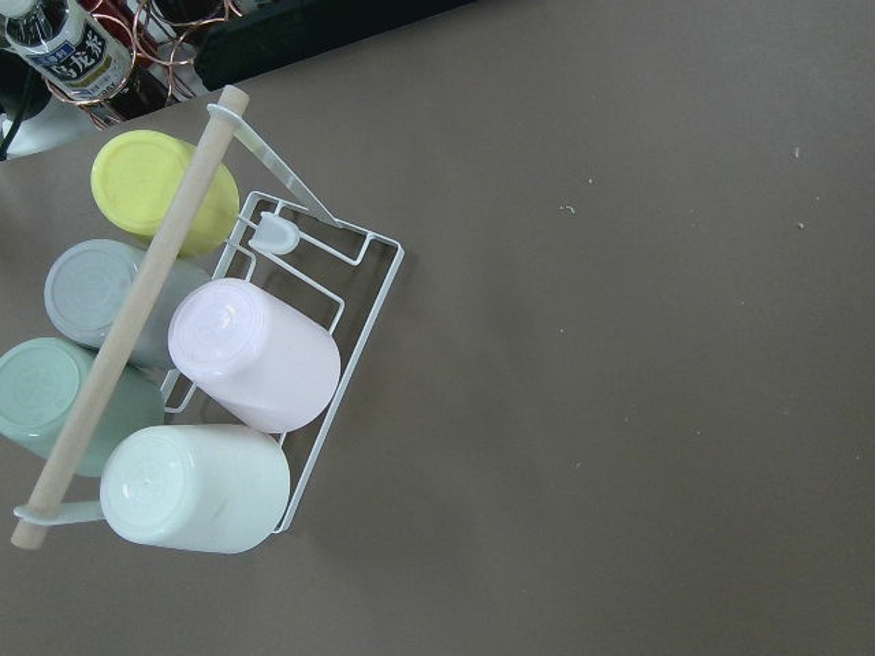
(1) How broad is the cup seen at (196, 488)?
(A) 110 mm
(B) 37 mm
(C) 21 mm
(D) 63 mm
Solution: (D) 63 mm
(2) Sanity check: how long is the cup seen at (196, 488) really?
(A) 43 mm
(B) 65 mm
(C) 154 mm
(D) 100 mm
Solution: (D) 100 mm
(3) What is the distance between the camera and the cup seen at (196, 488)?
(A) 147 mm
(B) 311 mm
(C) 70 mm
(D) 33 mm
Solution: (B) 311 mm
